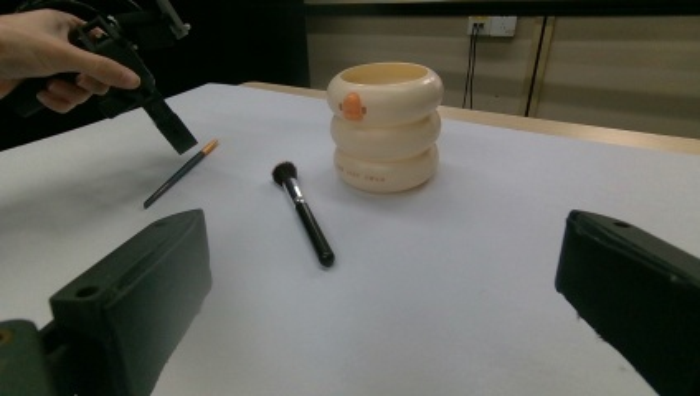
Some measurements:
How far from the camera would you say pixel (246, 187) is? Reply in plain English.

Close to 361 mm.

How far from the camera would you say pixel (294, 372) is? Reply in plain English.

Close to 191 mm.

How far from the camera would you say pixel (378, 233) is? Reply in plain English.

Close to 286 mm.

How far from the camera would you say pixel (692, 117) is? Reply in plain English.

Close to 1210 mm.

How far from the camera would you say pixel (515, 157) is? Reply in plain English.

Close to 373 mm.

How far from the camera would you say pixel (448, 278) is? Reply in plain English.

Close to 240 mm.

